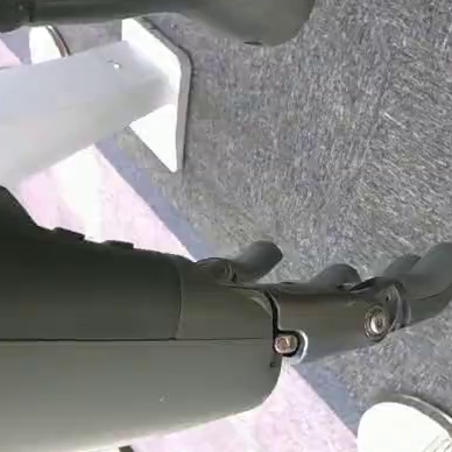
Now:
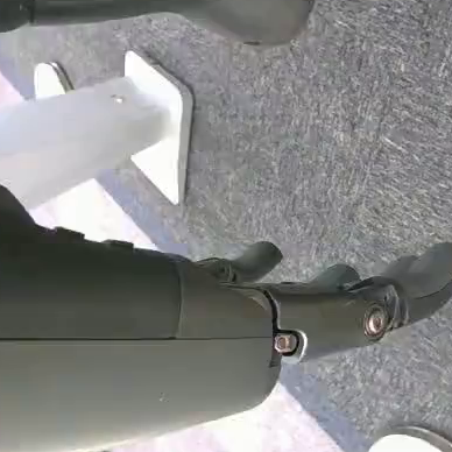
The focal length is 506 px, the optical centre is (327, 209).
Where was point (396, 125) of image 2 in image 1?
[396, 100]
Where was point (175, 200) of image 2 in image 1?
[173, 168]
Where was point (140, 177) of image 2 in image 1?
[138, 144]
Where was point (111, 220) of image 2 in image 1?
[109, 187]
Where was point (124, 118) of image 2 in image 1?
[120, 85]
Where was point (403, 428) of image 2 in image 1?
[396, 396]
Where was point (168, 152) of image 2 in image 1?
[166, 119]
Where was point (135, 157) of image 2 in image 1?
[133, 125]
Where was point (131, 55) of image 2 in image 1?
[128, 21]
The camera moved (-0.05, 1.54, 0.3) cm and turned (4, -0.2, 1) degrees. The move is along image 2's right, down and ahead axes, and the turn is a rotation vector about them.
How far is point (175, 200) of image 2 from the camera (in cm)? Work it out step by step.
Same point in image 1: (173, 168)
Lens distortion: small
Without the rotation = (173, 168) rotated by (-4, 0.2, -1) degrees = (175, 206)
Disparity in y = 206 - 200 = 6 px, too small to triangulate
Depth by eye: about 124.7 cm
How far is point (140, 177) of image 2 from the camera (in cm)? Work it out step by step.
Same point in image 1: (138, 144)
Lens distortion: small
Without the rotation = (138, 144) rotated by (-4, 0.2, -1) degrees = (140, 183)
Disparity in y = 183 - 177 = 6 px, too small to triangulate
Depth by eye: about 139.5 cm
